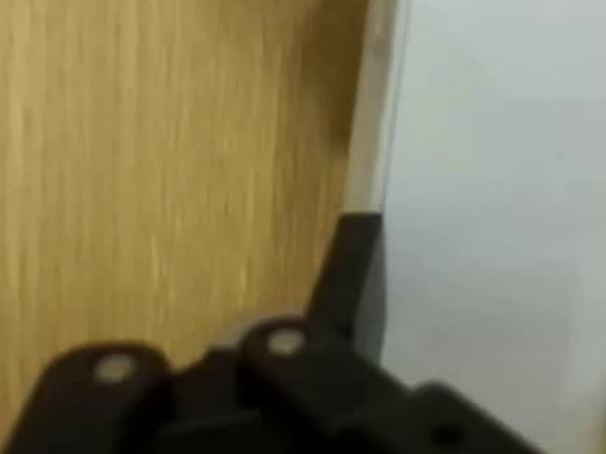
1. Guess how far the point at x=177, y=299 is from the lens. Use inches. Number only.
9.8
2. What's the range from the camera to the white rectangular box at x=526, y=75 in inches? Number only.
5.7
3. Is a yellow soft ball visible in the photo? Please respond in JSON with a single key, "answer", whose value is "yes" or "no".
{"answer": "no"}
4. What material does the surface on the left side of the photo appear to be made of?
The surface appears to be made of wood or a wood-effect material.
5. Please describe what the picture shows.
The picture shows a blurry close-up of a black gripper beside a pale, flat-faced object with a straight edge, against a light brown surface with a wood-like grain.
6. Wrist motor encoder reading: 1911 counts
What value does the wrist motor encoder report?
The wrist motor encoder reports 1911 counts.
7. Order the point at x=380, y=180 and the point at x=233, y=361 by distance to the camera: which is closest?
point at x=233, y=361
